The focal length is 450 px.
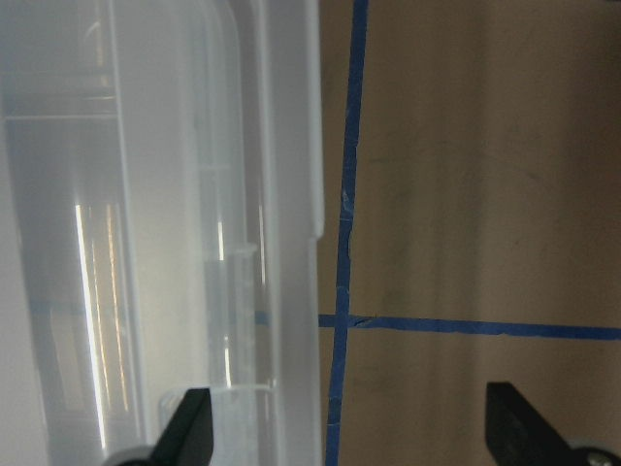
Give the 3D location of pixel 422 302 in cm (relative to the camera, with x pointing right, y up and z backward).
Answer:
(8.1, -5.1, -33.4)

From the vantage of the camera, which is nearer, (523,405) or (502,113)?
(523,405)

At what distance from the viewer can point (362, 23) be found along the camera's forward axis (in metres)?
0.302

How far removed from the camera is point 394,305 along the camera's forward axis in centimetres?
33.5

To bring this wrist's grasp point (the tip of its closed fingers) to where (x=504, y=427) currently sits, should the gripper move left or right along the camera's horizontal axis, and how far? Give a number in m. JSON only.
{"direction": "right", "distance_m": 0.044}

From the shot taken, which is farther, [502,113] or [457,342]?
[457,342]

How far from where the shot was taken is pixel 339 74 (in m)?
0.308

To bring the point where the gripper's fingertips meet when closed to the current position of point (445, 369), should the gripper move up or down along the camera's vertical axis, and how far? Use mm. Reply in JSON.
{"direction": "down", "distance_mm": 46}

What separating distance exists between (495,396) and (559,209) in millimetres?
231

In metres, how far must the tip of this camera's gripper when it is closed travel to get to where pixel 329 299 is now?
0.174

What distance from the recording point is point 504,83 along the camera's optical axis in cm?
30.8

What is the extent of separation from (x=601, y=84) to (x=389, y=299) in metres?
0.208

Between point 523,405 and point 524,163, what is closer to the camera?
point 523,405

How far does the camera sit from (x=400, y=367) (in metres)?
0.343

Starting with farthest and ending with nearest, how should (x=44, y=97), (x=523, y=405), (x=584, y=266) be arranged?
(x=584, y=266)
(x=44, y=97)
(x=523, y=405)

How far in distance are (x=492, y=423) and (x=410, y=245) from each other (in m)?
0.194

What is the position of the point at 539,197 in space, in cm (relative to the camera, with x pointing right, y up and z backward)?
(16.1, 2.5, -32.1)

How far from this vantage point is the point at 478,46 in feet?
0.998

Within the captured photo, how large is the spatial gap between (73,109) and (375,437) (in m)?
0.324

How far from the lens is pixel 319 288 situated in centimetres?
33.3

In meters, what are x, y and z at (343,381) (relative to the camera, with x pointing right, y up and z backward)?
(0.024, -0.113, -0.345)

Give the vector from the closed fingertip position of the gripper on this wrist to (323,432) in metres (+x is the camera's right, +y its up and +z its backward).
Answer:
(-0.003, -0.098, -0.192)

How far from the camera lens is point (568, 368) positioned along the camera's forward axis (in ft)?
1.122

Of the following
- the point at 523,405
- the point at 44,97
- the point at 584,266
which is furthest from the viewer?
the point at 584,266

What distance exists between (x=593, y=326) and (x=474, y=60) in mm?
214

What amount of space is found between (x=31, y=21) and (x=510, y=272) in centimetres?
37.3

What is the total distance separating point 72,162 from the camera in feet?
1.007
